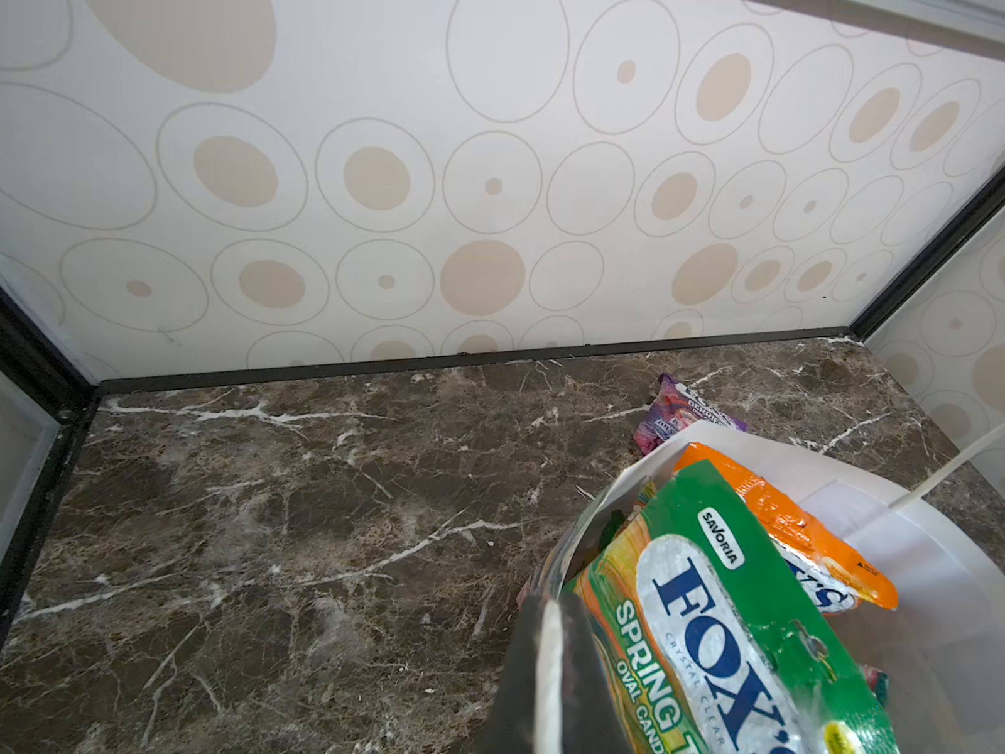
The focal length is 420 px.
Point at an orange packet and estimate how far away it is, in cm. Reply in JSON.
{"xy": [791, 524], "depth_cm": 22.8}
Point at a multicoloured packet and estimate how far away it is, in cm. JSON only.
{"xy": [733, 671], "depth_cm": 15.5}
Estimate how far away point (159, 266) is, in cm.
39.2
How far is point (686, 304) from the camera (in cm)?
66.9
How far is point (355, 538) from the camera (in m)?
0.40
